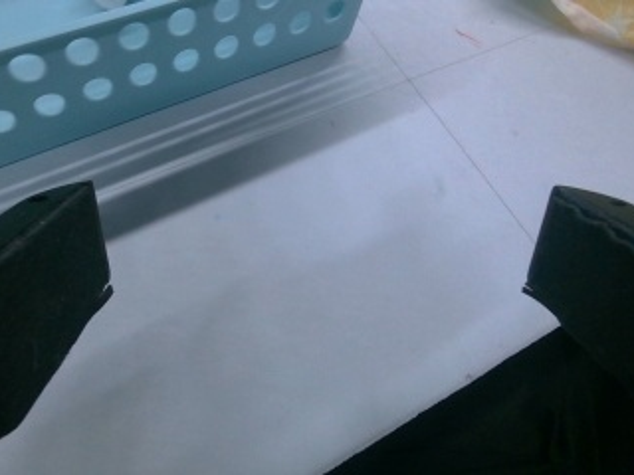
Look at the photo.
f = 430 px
- Would pixel [627, 66] be farther from the viewpoint than pixel [472, 187]?
[1] Yes
[2] No
- 1
- Would pixel [498, 32] be farther from the viewpoint than pixel [100, 84]?
[1] No
[2] Yes
- 2
- Would pixel [524, 181] be farther from the viewpoint than pixel [129, 280]?
[1] No
[2] Yes
- 2
- What's the camera depth reading for pixel [327, 127]?
[1] 17 cm
[2] 34 cm
[3] 8 cm
- 1
- How far does pixel [627, 66] sit from pixel [100, 84]?
[1] 23 cm
[2] 39 cm
- 1
- Measure how far pixel [524, 181] and pixel [472, 187] are from each other.
[1] 1 cm
[2] 2 cm
- 2
- Can you estimate how far pixel [498, 32] is from pixel [327, 127]?
[1] 44 cm
[2] 10 cm
[3] 21 cm
- 2
